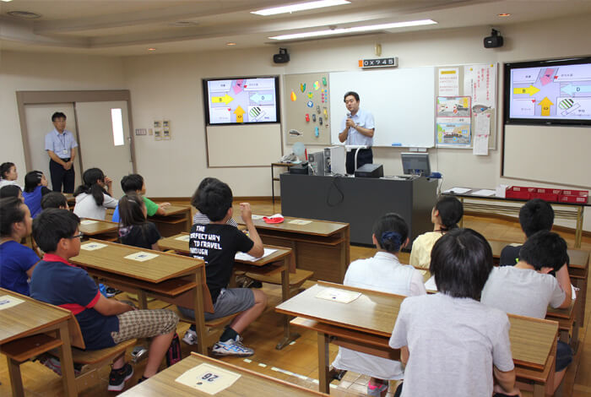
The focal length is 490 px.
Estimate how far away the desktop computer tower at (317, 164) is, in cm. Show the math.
Edge pixels: (316, 151), (316, 175)
Actual size ~ 29.4 cm
Size in pixels = 175 - 151 = 24 px
Distance from the camera = focal length * actual size / size in pixels = 490 * 29.4 / 24 = 600.2 cm
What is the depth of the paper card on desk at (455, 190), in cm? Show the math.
Edge pixels: (442, 192), (472, 189)
Actual size ~ 32.4 cm
Size in pixels = sqrt((472 - 442)**2 + (192 - 189)**2) = 30 px
Distance from the camera = focal length * actual size / size in pixels = 490 * 32.4 / 30 = 529.2 cm
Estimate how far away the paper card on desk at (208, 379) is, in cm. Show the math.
Edge pixels: (175, 381), (241, 375)
Actual size ~ 23.4 cm
Size in pixels = sqrt((241 - 175)**2 + (381 - 375)**2) = 66 px
Distance from the camera = focal length * actual size / size in pixels = 490 * 23.4 / 66 = 173.7 cm
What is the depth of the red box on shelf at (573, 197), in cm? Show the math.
Edge pixels: (559, 196), (588, 197)
Actual size ~ 27.9 cm
Size in pixels = sqrt((588 - 559)**2 + (197 - 196)**2) = 29 px
Distance from the camera = focal length * actual size / size in pixels = 490 * 27.9 / 29 = 471.4 cm
